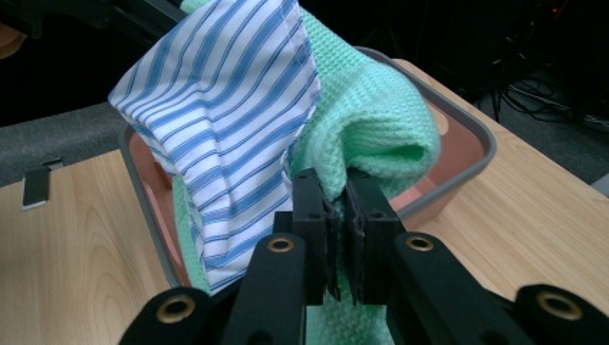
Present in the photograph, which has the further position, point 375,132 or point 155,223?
point 155,223

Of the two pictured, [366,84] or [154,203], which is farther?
[154,203]

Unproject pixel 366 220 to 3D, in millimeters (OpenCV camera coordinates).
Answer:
(15, 11, 73)

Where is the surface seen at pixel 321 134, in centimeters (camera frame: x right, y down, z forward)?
(0.5, -1.1, 9.5)

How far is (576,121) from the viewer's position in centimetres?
144.4

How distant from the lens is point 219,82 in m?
0.121

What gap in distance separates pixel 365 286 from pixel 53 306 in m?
0.286

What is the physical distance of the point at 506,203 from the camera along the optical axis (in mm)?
328

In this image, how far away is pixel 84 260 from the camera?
273 millimetres

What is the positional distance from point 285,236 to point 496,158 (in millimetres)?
381

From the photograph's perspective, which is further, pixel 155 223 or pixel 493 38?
pixel 493 38

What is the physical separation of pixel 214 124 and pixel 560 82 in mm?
1915

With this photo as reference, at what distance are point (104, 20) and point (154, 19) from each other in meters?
0.022

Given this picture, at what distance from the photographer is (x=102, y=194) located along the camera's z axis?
0.319 metres

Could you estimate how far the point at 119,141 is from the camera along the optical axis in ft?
0.789

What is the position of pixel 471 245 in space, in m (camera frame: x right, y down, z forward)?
(0.159, 0.069, 0.294)

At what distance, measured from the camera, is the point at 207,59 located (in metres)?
0.116

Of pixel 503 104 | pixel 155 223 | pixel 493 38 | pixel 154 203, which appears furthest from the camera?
pixel 503 104

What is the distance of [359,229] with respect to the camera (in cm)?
7.6

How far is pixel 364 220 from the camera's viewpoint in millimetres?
74

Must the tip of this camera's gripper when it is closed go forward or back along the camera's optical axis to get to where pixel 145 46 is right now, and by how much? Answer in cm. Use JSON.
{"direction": "forward", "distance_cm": 2.3}

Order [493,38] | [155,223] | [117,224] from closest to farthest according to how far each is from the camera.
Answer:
1. [155,223]
2. [117,224]
3. [493,38]

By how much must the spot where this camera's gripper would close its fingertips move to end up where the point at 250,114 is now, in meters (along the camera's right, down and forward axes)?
(-0.029, -0.028, 0.003)

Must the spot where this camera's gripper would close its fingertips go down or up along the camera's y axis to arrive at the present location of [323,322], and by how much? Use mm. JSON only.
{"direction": "down", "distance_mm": 35}

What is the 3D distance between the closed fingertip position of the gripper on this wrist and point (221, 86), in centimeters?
5.7

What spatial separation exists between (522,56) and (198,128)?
1.857 metres

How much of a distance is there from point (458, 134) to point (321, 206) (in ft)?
0.835
